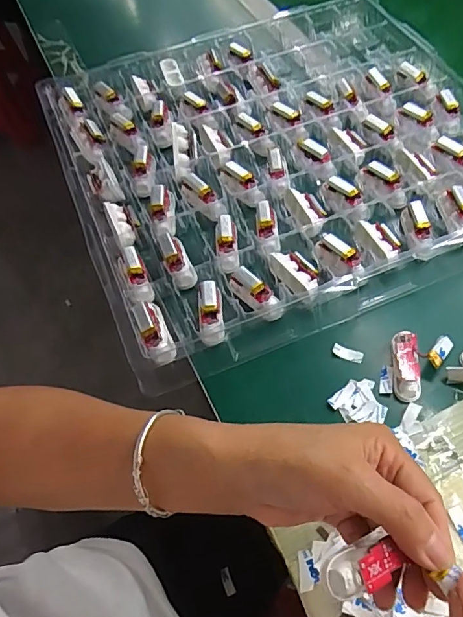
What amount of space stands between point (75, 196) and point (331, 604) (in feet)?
1.475

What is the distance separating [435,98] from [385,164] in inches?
5.11

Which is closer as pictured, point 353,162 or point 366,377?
point 366,377

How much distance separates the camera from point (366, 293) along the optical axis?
42.9 cm

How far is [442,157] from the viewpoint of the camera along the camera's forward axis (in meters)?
0.495

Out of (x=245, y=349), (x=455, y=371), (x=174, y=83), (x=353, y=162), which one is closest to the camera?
(x=455, y=371)

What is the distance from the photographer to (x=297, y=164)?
52.0 cm

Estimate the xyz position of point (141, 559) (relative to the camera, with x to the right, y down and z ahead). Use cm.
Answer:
(-8.4, 24.2, 42.8)

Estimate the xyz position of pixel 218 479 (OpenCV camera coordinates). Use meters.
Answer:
(-0.006, 0.091, 0.235)

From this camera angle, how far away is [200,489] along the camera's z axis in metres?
0.248

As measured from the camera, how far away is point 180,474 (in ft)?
0.827

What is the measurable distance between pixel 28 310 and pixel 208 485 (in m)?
1.574

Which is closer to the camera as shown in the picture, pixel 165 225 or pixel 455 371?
pixel 455 371

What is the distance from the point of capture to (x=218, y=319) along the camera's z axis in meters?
0.410

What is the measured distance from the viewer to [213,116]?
0.587 metres

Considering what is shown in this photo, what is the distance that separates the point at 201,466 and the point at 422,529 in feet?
0.378

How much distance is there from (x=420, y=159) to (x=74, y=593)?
530 mm

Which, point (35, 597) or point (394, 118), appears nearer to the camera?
point (35, 597)

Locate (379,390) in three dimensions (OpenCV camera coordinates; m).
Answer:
(0.124, 0.069, 0.364)

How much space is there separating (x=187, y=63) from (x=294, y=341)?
1.519ft

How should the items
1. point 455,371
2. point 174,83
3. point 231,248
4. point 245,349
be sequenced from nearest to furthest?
1. point 455,371
2. point 245,349
3. point 231,248
4. point 174,83

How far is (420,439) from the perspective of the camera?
33.2cm

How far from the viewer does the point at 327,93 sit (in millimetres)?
601
